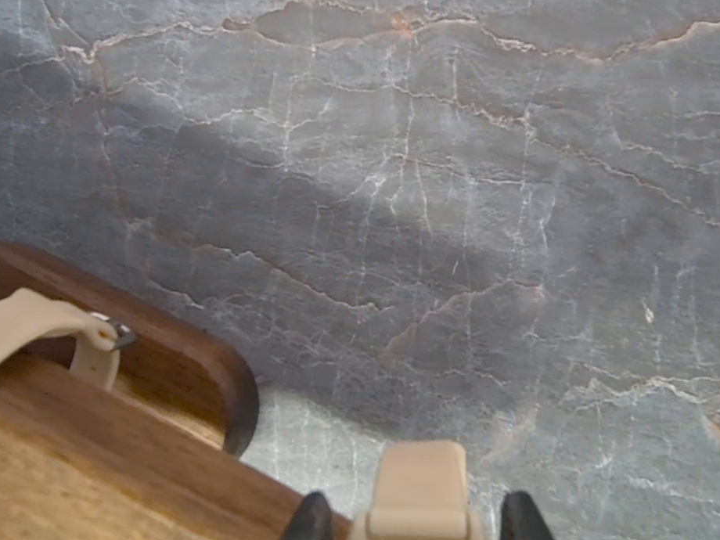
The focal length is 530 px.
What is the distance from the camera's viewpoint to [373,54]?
19.4cm

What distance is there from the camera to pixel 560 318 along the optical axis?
0.596 feet

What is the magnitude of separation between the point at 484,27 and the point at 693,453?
6.22 inches

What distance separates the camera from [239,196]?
0.201 m

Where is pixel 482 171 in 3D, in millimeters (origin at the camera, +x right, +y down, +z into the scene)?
(46, -34, 186)

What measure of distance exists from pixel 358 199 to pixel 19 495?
4.87 inches

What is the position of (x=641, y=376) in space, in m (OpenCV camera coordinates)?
(0.099, 0.034, 0.177)

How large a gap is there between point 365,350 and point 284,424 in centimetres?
3.8

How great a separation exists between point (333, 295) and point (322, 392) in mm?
33

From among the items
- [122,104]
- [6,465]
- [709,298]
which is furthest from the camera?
[122,104]

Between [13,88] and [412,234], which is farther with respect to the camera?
[13,88]

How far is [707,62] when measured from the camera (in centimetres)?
17.4

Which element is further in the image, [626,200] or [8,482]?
[626,200]

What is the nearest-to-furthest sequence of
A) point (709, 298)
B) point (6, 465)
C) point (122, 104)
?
1. point (6, 465)
2. point (709, 298)
3. point (122, 104)

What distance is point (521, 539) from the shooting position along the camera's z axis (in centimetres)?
7.8

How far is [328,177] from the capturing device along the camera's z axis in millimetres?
196

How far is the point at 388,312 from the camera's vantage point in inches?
7.55

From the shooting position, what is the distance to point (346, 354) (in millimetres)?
194

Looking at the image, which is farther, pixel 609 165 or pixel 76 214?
pixel 76 214

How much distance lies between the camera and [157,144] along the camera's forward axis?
20.7cm

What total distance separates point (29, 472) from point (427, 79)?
0.157 metres

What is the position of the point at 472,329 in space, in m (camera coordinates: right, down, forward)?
(0.041, 0.019, 0.187)

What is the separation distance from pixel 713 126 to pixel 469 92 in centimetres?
8.7
